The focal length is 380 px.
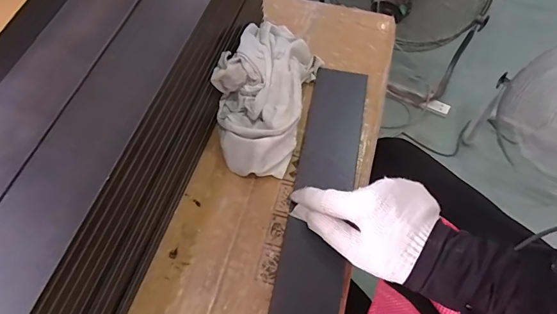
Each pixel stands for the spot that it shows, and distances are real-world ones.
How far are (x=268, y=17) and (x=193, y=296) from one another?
1.197ft

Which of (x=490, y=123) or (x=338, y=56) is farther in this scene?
(x=490, y=123)

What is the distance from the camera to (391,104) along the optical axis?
1349mm

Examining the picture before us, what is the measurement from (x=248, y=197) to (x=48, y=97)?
20.1 centimetres

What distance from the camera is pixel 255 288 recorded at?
35.4 cm

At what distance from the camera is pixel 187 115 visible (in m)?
0.355

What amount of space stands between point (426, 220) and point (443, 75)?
1.249m

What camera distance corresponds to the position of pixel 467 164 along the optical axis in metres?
1.225

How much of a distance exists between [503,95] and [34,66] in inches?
46.74

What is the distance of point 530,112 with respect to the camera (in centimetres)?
110.1

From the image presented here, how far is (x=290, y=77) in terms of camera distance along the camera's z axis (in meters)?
0.407

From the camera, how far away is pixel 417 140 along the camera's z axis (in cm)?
128.4

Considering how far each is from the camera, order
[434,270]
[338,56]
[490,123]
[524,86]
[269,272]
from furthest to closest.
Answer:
[490,123]
[524,86]
[338,56]
[269,272]
[434,270]

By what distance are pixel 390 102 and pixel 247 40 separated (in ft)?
3.410

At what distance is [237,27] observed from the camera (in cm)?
43.1

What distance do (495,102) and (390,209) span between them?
101.8 cm

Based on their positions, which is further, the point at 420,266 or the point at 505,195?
the point at 505,195

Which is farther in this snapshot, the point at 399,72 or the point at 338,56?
the point at 399,72

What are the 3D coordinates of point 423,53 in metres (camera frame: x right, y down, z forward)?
(0.526, -0.375, 1.365)

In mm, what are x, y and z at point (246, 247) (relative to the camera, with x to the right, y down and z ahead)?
(-31, 90, 373)

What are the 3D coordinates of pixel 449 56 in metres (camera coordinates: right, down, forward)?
(0.612, -0.359, 1.350)

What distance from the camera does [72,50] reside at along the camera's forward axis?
30.8 cm

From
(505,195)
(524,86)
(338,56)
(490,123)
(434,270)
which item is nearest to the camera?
(434,270)
